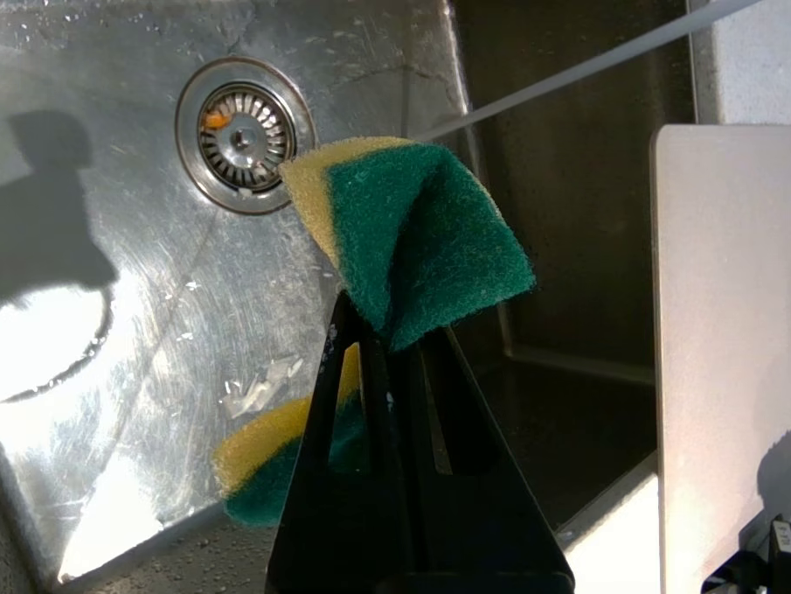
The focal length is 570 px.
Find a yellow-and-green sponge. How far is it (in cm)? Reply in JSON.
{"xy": [433, 202], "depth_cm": 11.9}
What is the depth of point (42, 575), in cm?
37.0
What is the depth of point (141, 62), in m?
0.399
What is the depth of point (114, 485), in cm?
39.7
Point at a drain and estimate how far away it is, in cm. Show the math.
Pixel: (242, 119)
Edge pixels: (212, 198), (270, 68)
Span in the image = √((270 − 212)² + (198 − 68)²) = 142 px
Real span ≈ 11.7 cm
Distance from the camera = focal length × real span ÷ span in the image = 570 × 11.7 ÷ 142 = 47.0 cm
